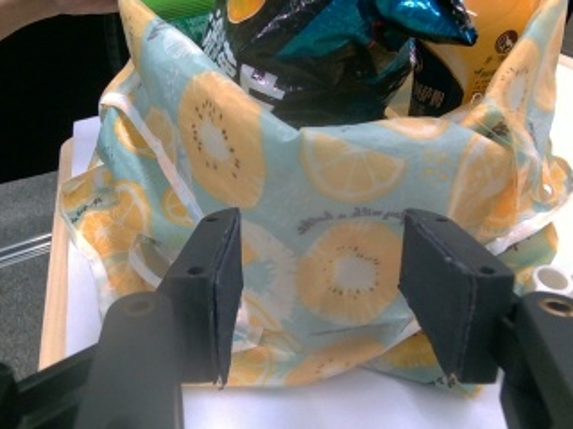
How much distance lies between the point at (x=162, y=213) and the bag wall seen at (x=348, y=260), point to point? Roughly is fine. Don't use digits. nine centimetres
What's the distance from my viewpoint to the bag wall seen at (x=348, y=260)? Roughly is fine. Don't use digits. fourteen centimetres
Depth difference? the point at (x=27, y=310) vs. the point at (x=162, y=213). Roughly is fine. Don't use digits. eighty-seven centimetres
Give me the range from the camera to the point at (x=274, y=172). Roughly is fine. Don't use digits. thirteen centimetres
What is the distance between the camera and the point at (x=219, y=319)? Roughly is fine. Don't use digits. seven centimetres
how far away is the point at (x=521, y=256) from the camera in this shot
Roughly is fine. Don't use digits. eighteen centimetres
